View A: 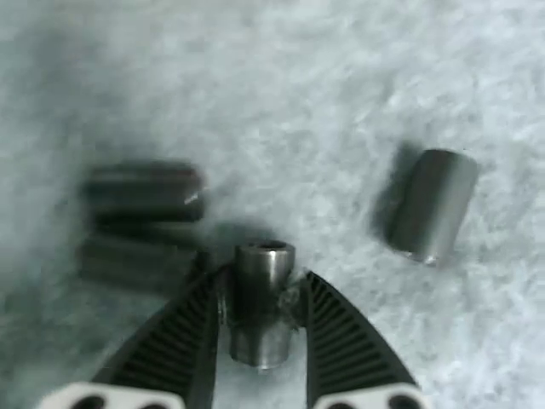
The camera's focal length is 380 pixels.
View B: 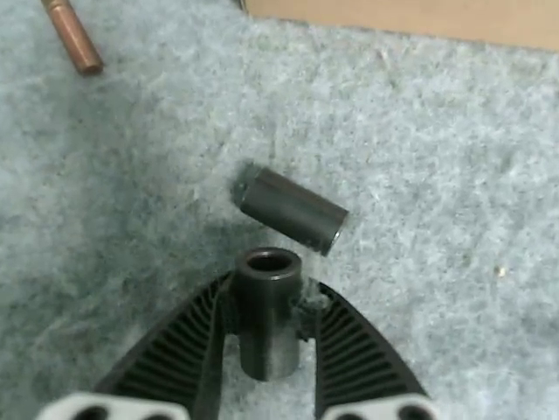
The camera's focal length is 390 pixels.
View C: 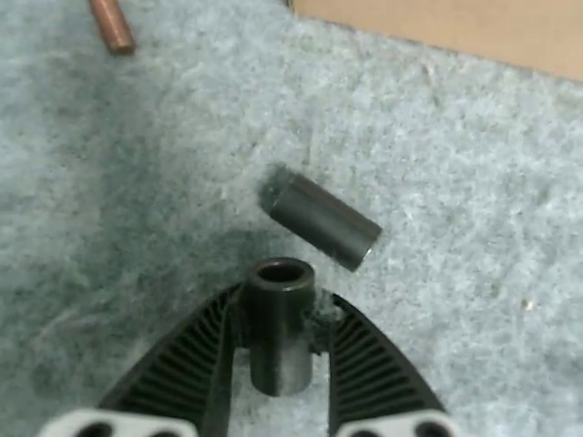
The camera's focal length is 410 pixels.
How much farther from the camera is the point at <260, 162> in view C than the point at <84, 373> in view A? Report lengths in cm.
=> 2.5 centimetres
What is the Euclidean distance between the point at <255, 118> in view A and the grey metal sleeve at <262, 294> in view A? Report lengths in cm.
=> About 5.8 centimetres
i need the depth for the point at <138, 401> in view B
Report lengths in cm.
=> About 7.4 centimetres
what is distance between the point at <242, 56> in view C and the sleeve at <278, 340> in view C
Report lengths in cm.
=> About 10.5 centimetres
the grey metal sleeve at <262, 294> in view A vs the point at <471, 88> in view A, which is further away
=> The point at <471, 88> in view A
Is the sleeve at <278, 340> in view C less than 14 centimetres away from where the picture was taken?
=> Yes
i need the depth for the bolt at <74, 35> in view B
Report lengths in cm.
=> About 15.0 centimetres
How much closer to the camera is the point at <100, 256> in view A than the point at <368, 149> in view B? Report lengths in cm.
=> 3.4 centimetres
